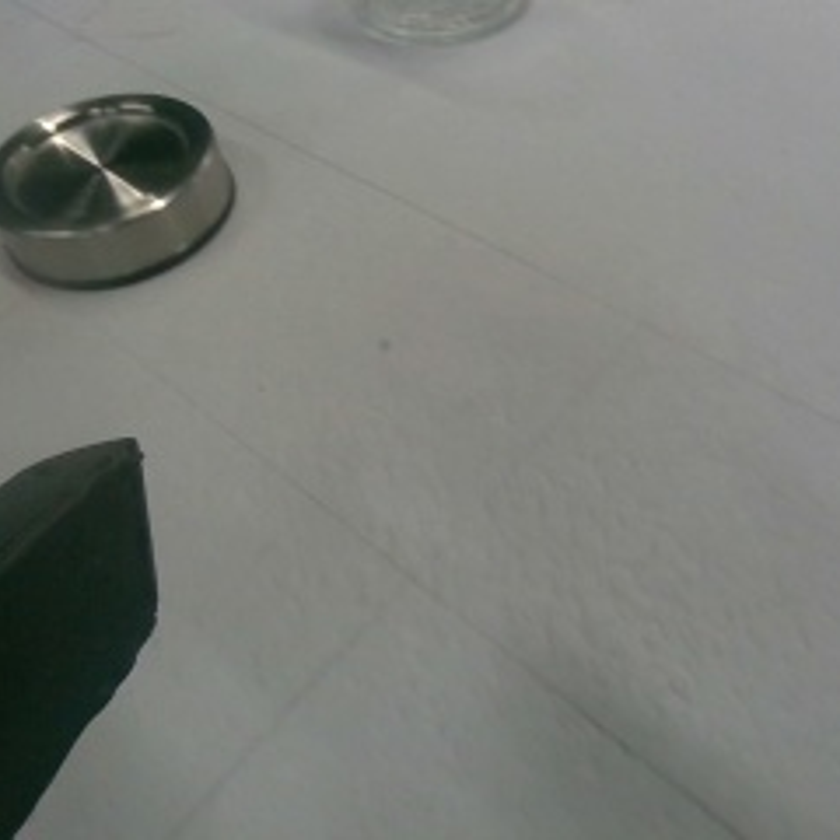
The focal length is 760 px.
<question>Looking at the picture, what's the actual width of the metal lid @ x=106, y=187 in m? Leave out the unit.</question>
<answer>0.066</answer>
